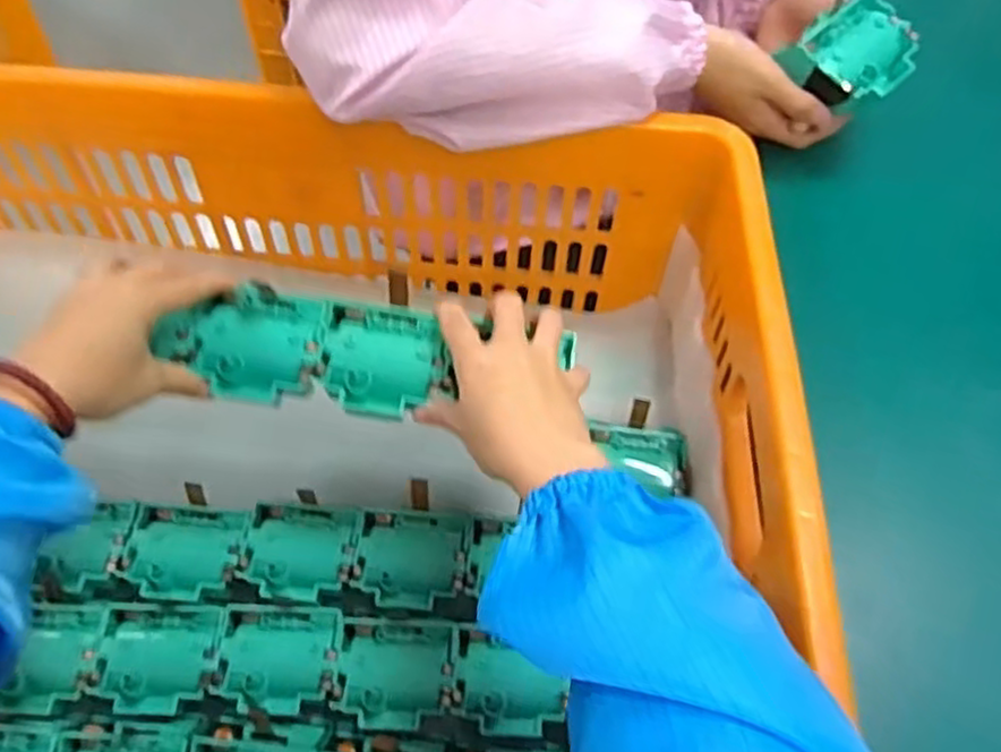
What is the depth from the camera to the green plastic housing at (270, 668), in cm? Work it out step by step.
Edges: (218, 660), (336, 660)
Real size across the line of sight ≈ 7.5 cm
Apparent size = 336 - 218 = 118 px
Focal length ≈ 810 px
Depth = focal length × real size / apparent size = 810 × 7.5 / 118 = 51.5 cm
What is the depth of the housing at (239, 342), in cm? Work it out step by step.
Edges: (148, 341), (321, 340)
Real size across the line of sight ≈ 10.1 cm
Apparent size = √((321 - 148)² + (341 - 340)²) = 173 px
Depth = focal length × real size / apparent size = 810 × 10.1 / 173 = 47.3 cm
